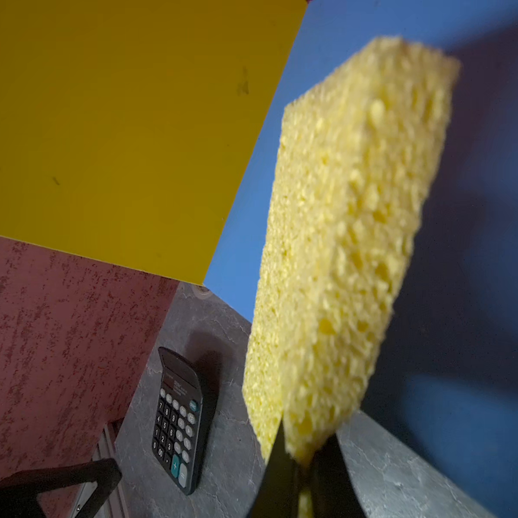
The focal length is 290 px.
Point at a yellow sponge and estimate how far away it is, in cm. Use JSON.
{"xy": [363, 130], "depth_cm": 4.7}
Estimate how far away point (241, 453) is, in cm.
32.5
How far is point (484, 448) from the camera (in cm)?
7.9
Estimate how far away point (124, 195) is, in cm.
15.8
